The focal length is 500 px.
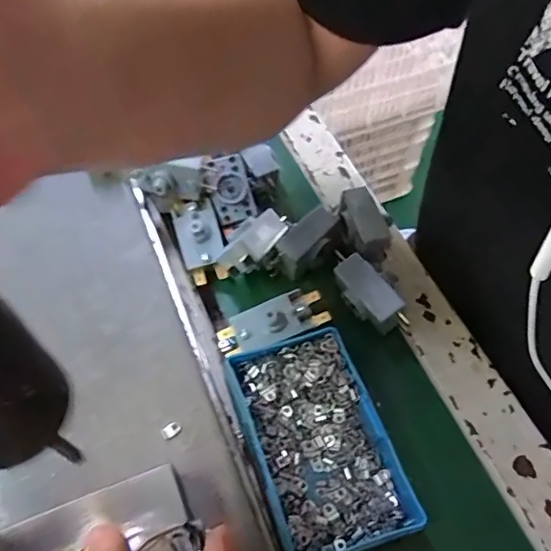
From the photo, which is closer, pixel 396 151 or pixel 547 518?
pixel 547 518

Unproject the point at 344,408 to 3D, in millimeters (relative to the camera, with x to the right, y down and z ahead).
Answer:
(39, 75, 281)

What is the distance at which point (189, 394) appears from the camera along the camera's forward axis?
0.880 feet

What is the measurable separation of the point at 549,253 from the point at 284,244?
0.163 m

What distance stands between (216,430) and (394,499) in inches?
3.95

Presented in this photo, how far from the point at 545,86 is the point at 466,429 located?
181 mm

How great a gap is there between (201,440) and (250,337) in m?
0.070

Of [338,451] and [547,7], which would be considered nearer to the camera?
[547,7]

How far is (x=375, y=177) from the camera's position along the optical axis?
1186 millimetres

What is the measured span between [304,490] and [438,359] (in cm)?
11.6

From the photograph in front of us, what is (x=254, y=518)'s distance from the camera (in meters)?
0.240

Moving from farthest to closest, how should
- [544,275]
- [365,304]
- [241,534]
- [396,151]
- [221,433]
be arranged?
[396,151] > [365,304] > [221,433] > [241,534] > [544,275]

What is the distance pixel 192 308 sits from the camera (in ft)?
1.074

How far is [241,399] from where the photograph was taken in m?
0.278

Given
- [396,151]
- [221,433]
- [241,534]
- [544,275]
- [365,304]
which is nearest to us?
[544,275]

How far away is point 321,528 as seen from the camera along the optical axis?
24.9cm

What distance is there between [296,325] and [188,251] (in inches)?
3.48

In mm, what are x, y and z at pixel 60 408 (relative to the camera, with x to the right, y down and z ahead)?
(-61, 38, 137)

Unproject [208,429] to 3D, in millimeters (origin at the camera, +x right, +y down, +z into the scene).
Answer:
(-35, 81, 257)

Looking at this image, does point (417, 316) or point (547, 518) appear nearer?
point (547, 518)

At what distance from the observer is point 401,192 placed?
49.86 inches

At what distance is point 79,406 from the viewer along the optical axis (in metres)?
0.255

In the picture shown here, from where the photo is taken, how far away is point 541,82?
0.232m
